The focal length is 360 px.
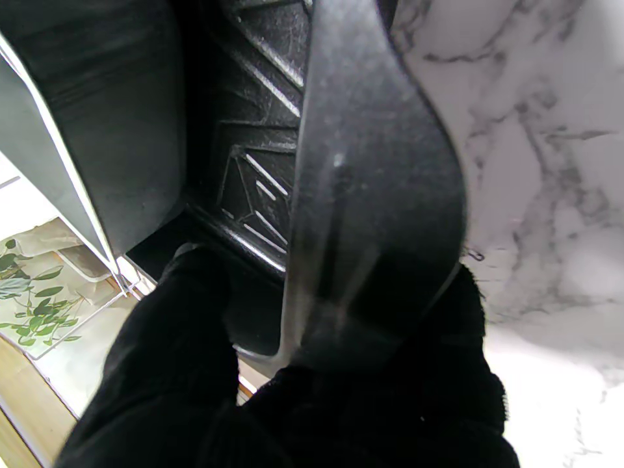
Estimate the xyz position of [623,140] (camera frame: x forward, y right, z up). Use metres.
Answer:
(0.091, 0.074, 0.022)

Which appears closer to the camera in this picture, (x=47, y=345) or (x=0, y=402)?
(x=0, y=402)

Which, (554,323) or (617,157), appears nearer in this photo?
(617,157)

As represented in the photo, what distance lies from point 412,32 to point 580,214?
2.75 inches

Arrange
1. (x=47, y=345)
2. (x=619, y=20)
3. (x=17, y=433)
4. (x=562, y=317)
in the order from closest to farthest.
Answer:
(x=619, y=20)
(x=562, y=317)
(x=17, y=433)
(x=47, y=345)

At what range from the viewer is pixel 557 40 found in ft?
0.29

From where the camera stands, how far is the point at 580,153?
3.85 inches

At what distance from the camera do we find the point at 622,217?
0.329 feet

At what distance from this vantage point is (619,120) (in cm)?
8.9

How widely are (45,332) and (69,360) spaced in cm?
9.8

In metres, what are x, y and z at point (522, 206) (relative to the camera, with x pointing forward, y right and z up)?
(0.114, 0.064, 0.008)

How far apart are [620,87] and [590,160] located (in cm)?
1.8

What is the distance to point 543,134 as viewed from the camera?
3.95 inches

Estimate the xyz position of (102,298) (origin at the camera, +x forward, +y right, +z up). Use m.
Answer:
(0.824, -0.513, -0.156)

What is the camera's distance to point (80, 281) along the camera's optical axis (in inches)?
33.22

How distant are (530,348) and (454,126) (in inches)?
3.73

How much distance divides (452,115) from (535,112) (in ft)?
0.07

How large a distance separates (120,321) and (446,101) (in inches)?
34.34

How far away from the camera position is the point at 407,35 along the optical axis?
4.15 inches

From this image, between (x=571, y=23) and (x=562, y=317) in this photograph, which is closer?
(x=571, y=23)

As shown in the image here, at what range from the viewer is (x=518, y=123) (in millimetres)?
102

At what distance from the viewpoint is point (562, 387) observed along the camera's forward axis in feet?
0.48

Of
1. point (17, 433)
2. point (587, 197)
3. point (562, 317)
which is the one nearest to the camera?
point (587, 197)
